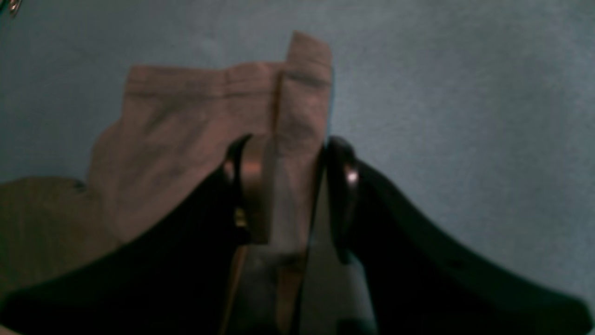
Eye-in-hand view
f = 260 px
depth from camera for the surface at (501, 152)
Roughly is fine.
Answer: The estimated depth of the surface at (501, 152) from the camera is 9 centimetres.
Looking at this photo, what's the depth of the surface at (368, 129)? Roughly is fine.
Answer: From the viewpoint of this photo, the surface at (368, 129) is 10 centimetres away.
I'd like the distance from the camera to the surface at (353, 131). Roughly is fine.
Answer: From the look of it, the surface at (353, 131) is 11 centimetres from the camera.
